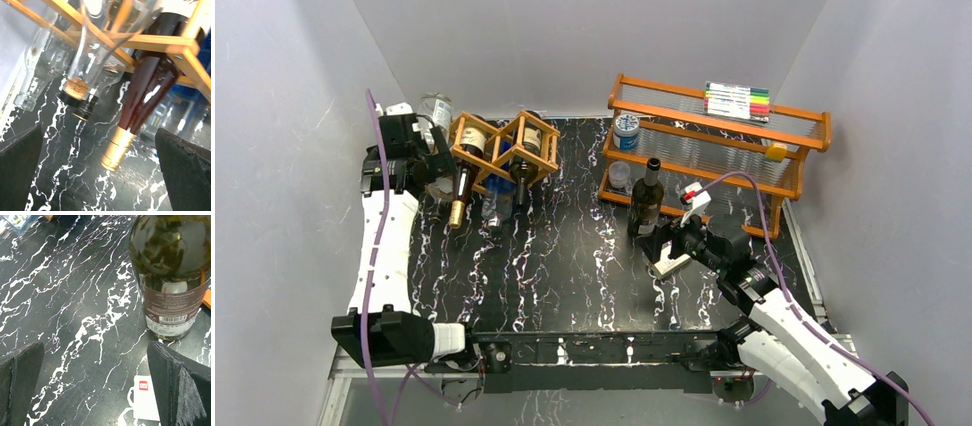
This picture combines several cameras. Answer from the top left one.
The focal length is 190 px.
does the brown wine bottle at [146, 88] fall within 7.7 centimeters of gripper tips nope
